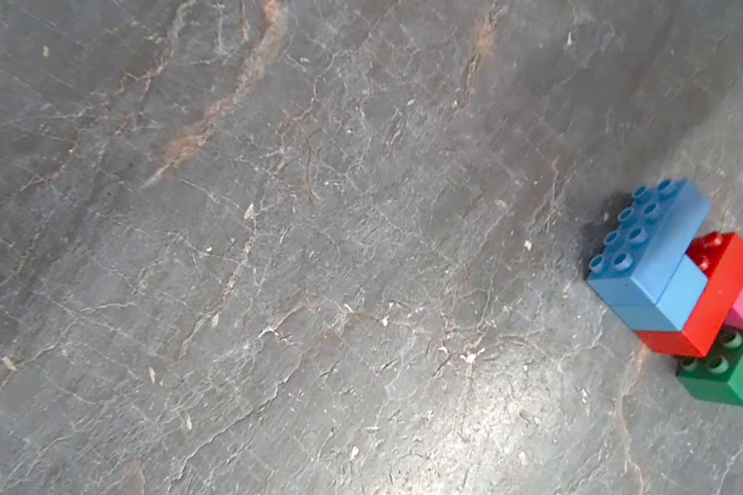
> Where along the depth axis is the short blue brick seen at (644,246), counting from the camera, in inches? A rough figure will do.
Around 11 in.
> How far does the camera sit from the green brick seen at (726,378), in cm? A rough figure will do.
I'd estimate 28 cm.
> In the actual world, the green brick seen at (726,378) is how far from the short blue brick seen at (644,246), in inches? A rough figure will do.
approx 3 in
